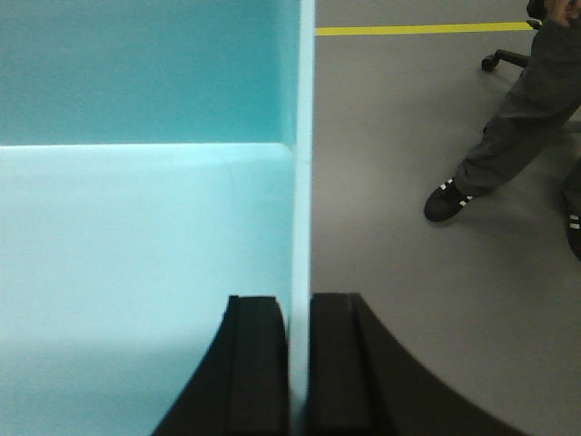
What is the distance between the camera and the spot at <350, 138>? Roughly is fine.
That's 1.61 meters.

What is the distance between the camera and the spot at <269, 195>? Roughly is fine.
That's 0.26 meters.

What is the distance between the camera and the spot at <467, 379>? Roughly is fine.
That's 1.22 meters.

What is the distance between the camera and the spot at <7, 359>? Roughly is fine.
That's 0.23 meters.

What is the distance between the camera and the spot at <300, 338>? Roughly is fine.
That's 0.10 meters.

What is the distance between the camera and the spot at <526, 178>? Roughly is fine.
That's 1.57 meters.

